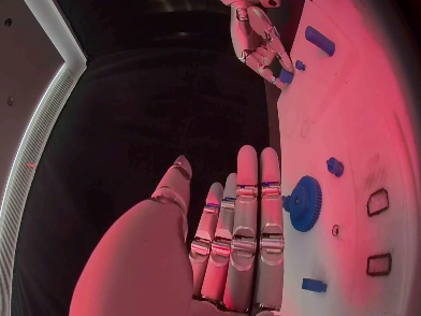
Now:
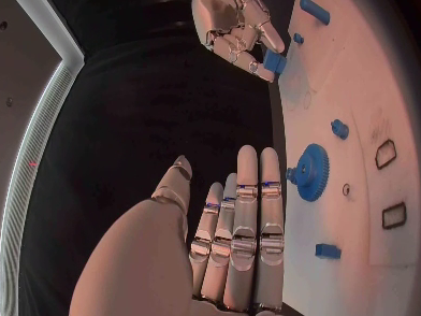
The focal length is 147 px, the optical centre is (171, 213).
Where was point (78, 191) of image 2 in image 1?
[75, 196]
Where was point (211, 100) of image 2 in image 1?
[210, 113]
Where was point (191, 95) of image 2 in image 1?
[191, 107]
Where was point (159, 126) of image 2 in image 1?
[157, 136]
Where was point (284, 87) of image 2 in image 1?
[282, 111]
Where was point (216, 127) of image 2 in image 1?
[214, 141]
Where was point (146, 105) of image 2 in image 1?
[146, 115]
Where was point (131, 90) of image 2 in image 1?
[131, 98]
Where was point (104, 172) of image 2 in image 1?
[101, 179]
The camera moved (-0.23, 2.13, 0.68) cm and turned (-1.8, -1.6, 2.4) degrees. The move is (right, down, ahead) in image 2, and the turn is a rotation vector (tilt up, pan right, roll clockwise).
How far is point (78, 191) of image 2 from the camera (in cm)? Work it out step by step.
In image 1: (75, 196)
Lens distortion: too large to triangulate
Depth by eye ≈ 73.7 cm
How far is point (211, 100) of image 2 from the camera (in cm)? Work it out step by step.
In image 1: (210, 113)
Lens distortion: too large to triangulate
Depth by eye ≈ 62.2 cm
